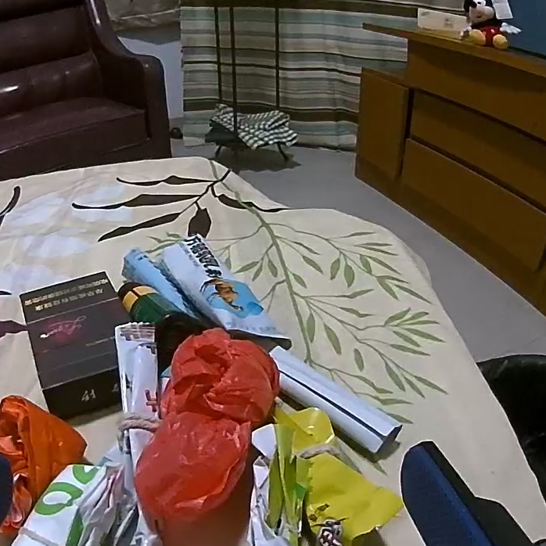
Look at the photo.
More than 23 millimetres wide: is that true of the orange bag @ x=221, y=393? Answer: Yep.
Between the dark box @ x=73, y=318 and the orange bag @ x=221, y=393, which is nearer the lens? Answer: The orange bag.
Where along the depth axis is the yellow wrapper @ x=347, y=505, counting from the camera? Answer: 15.5 centimetres.
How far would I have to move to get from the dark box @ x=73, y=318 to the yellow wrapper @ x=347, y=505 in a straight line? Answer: 16.6 centimetres.
